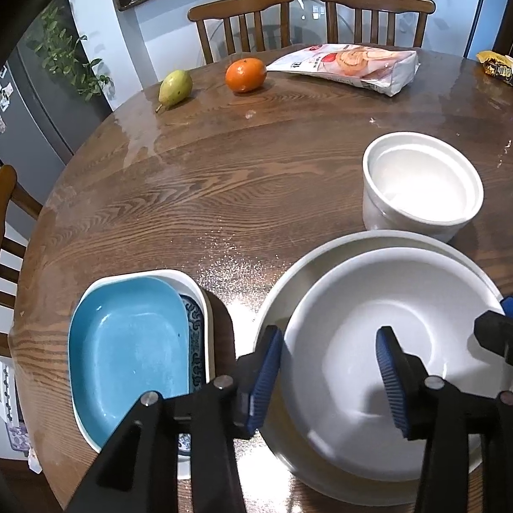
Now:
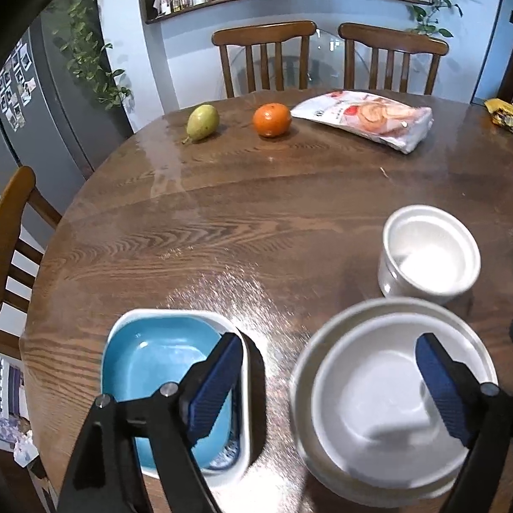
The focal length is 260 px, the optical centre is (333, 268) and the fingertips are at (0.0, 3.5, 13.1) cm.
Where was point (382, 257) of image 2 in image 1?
[364, 187]
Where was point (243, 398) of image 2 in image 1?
[206, 367]
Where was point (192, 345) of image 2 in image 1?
[156, 311]
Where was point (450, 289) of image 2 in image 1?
[449, 219]
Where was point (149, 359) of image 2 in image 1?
[115, 333]
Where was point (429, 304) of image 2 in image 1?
[423, 237]
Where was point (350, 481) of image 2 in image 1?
[339, 476]
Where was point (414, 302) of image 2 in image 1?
[404, 236]
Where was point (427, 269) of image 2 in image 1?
[420, 199]
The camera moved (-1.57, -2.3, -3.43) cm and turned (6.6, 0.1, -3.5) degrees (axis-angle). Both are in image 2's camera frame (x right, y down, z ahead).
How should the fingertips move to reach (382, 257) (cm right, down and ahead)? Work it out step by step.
In image 1: (364, 187)
Lens distortion: small
Corrected for the turn = (364, 187) rotated by (-6.6, -0.1, 3.5) degrees = (367, 221)
Shift in y = 221 − 257 = -36 px
Pixels from centre = 221 − 268 = -47 px
Depth = (focal length × move down − pixels from centre × move ahead) ÷ shift = (260 × (-2.3) − (-47) × (-3.43)) ÷ (-36) = (-598 − 161.21) ÷ (-36) = -759.21 ÷ (-36) = 21.1 cm
Right of the camera = (x − centre x) × depth ÷ focal length = (382 − 333) × 21.1 ÷ 260 = 4.0 cm
Down from the camera = (y − centre y) × depth ÷ focal length = (257 − 268) × 21.1 ÷ 260 = -0.9 cm
Offset = (right, down, depth) − fingertips = (4.0, -0.9, 21.1) − (0.0, 3.5, 13.1) = (4.0, -4.4, 8.0) cm
Would the fingertips close on that exact spot? no
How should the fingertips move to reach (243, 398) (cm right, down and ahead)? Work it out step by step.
In image 1: (206, 367)
Lens distortion: too large to triangulate
Depth by eye ≈ 16.2 cm
Right of the camera ≈ -6.4 cm
Down from the camera ≈ 9.3 cm
Offset = (right, down, depth) − fingertips = (-6.4, 9.3, 16.2) − (0.0, 3.5, 13.1) = (-6.4, 5.8, 3.1) cm
Would the fingertips close on that exact spot? no
